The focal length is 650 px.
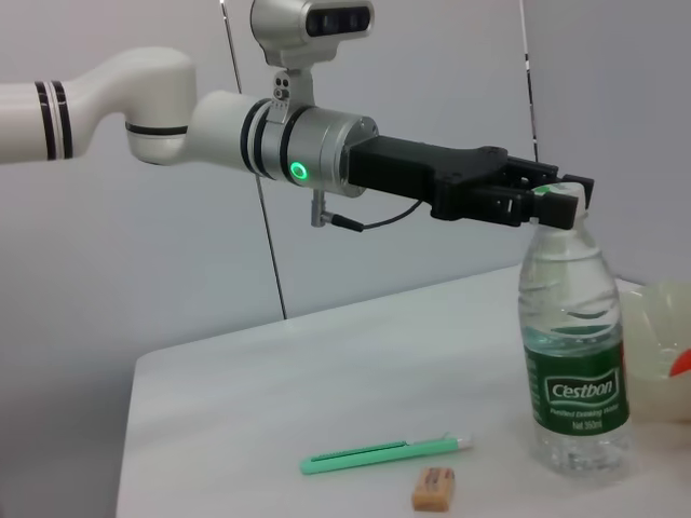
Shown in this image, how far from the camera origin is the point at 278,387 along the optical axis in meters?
0.651

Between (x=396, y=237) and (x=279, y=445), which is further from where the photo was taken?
(x=396, y=237)

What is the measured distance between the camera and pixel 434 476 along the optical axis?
1.404ft

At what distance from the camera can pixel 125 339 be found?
84.0 cm

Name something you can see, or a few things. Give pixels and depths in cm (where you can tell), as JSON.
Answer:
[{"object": "eraser", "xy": [432, 488], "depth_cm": 41.4}, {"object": "green art knife", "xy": [383, 454], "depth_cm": 47.7}, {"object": "clear bottle", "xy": [570, 367]}]

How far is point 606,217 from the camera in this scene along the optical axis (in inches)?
32.89

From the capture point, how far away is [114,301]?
82.8cm

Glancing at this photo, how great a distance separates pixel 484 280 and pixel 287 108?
22.16 inches

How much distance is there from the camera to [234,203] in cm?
84.8

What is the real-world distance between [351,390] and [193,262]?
1.082 feet

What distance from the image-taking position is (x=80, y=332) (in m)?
0.823

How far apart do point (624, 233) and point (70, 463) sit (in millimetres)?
756

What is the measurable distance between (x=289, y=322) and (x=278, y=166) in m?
0.454

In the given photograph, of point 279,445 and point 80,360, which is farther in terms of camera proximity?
point 80,360

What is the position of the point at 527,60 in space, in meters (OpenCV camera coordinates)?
(0.244, -0.278, 0.918)

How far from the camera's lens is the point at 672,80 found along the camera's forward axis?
68.1 cm

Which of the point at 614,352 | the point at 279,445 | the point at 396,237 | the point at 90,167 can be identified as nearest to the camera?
the point at 614,352

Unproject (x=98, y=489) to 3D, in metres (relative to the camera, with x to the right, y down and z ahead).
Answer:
(-0.332, 0.300, 0.864)
